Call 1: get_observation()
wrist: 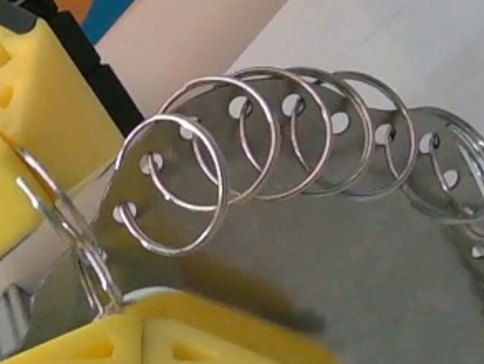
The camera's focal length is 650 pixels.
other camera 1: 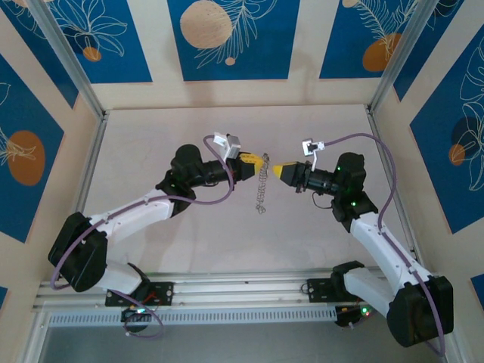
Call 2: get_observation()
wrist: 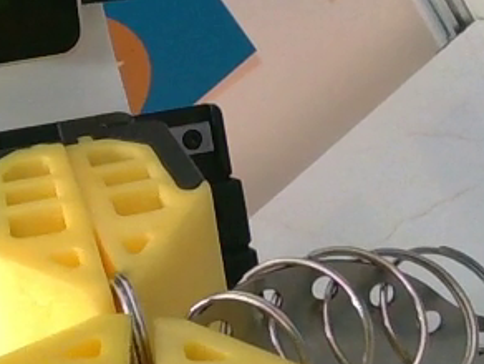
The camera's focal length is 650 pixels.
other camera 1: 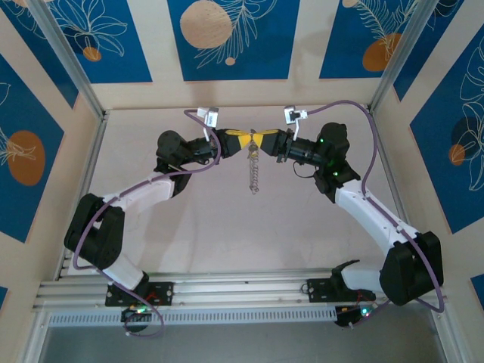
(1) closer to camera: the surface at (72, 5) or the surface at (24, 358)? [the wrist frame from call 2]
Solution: The surface at (24, 358).
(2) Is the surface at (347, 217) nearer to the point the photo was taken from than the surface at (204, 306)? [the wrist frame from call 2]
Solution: Nope.
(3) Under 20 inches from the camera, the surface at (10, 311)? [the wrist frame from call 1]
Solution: Nope.
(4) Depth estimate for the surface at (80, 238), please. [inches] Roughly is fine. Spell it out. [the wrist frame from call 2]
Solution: Four inches.
